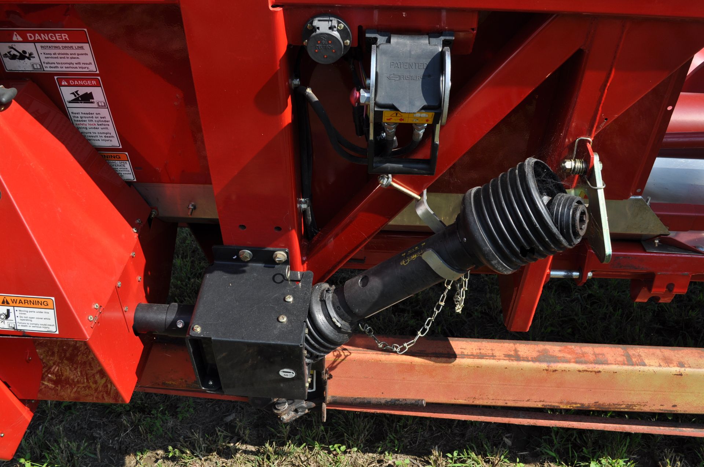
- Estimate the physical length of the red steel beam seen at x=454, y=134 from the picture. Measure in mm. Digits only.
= 663
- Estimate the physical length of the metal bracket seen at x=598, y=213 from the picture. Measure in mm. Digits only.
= 229
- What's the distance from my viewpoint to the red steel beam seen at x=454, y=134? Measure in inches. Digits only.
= 50.7
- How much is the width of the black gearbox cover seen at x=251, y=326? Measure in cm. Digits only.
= 21.6
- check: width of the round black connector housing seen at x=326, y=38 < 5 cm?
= No.
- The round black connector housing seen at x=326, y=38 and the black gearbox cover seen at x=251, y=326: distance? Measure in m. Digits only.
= 0.527
